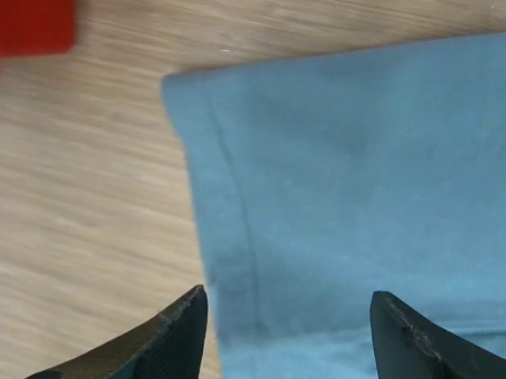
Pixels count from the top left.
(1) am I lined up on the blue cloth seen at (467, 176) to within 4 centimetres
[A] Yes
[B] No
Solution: B
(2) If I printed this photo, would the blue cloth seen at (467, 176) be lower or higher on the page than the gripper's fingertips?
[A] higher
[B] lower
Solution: A
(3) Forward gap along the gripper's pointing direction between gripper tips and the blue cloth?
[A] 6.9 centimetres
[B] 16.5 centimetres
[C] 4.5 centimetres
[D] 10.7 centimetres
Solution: A
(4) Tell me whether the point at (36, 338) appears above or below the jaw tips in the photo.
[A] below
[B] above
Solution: A
